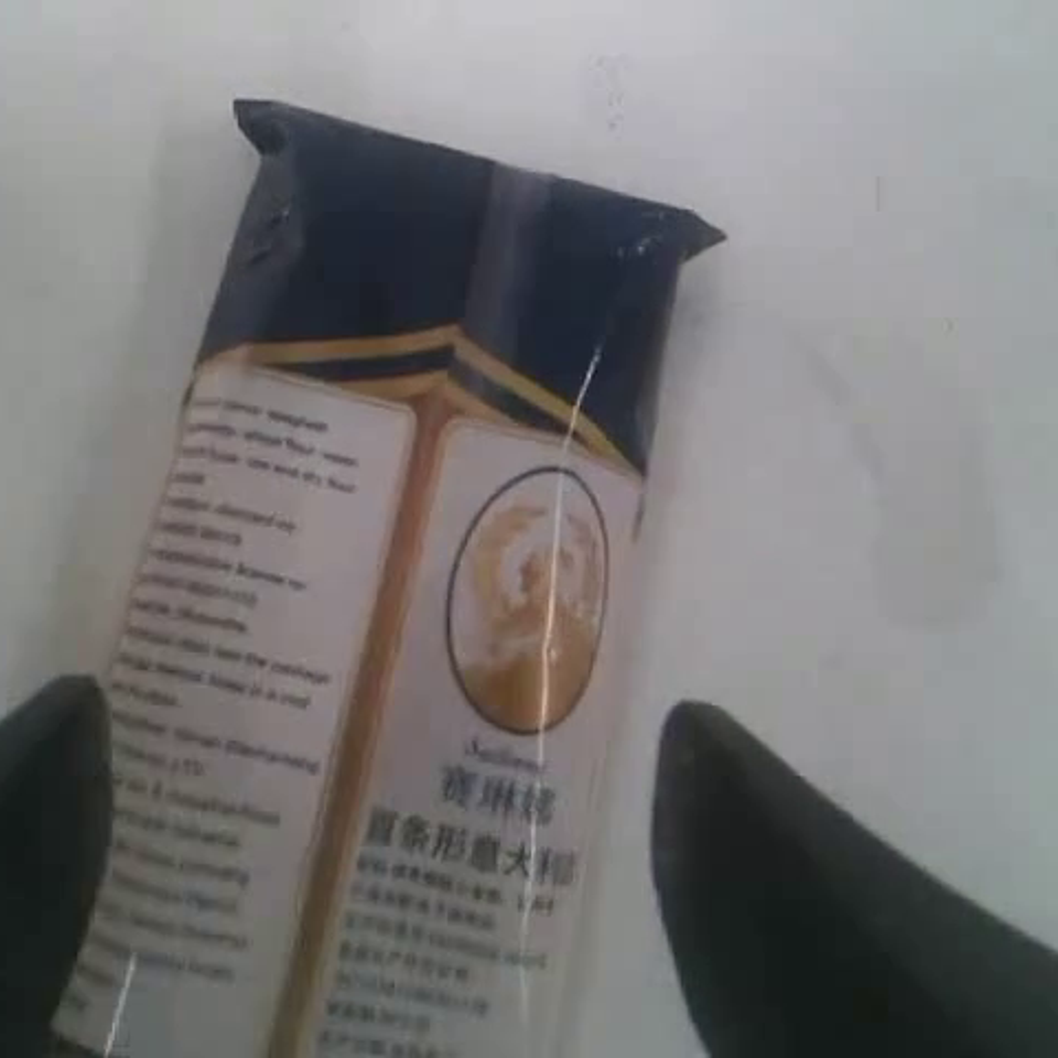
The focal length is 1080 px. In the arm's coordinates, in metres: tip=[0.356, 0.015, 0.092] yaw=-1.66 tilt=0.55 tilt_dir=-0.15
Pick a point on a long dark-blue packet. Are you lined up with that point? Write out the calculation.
Long dark-blue packet: pixel (395, 598)
Going straight down, the gripper lands at: (366, 743)
Error right in the picture ≈ 0.005 m
Error up in the picture ≈ 0.025 m
Picture right, in the arm's axes = (cos(yaw), sin(yaw)) = (cos(-1.66), sin(-1.66)) = (-0.089, -0.996)
Picture up, in the arm's axes = (-sin(yaw), cos(yaw)) = (0.996, -0.089)
Move = error right · picture right + error up · picture up = 0.005 · (-0.089, -0.996) + 0.025 · (0.996, -0.089) = (0.024, -0.007) m
New position = tip + move = (0.356, 0.015) + (0.024, -0.007) = (0.380, 0.008) m
Distance to move = √(0.024² + (-0.007)²) = 0.025 m
Lined up (within 0.02 m)? 0.025 ≥ 0.02, so no
